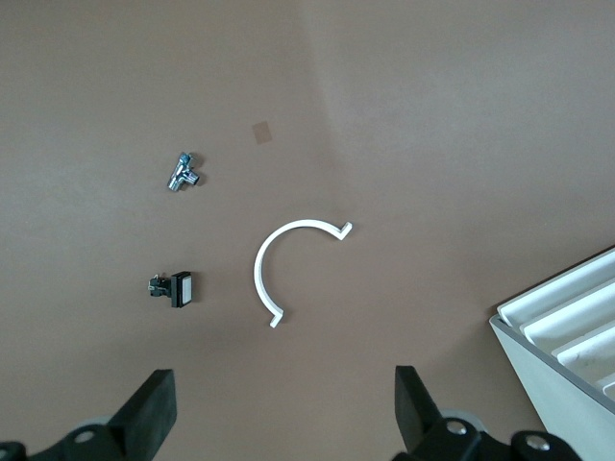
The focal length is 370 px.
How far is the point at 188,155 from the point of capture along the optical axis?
551mm

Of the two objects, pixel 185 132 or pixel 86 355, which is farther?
pixel 86 355

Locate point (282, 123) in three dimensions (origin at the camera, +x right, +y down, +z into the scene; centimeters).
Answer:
(-4.3, -16.6, 55.5)

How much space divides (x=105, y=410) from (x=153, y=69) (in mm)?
550

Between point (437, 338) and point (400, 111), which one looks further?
point (437, 338)

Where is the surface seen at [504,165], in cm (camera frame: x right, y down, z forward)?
(29.4, -10.5, 56.0)

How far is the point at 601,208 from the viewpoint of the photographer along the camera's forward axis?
565 mm

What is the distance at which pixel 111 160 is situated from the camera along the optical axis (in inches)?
22.21

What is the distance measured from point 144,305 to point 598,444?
0.619m

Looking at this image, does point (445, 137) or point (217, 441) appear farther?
point (217, 441)

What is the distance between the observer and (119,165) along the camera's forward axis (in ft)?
1.853

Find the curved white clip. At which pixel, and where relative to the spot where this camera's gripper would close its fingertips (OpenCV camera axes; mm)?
[258, 270], offset (-68, -8, 403)

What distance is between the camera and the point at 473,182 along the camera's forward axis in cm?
56.3

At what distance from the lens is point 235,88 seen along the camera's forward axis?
55.0 centimetres

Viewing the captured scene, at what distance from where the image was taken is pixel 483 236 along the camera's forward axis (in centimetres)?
57.3

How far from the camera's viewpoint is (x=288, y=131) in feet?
1.826

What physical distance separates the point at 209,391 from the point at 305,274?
0.822 ft

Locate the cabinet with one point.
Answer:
(566, 335)

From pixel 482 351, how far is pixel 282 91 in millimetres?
514
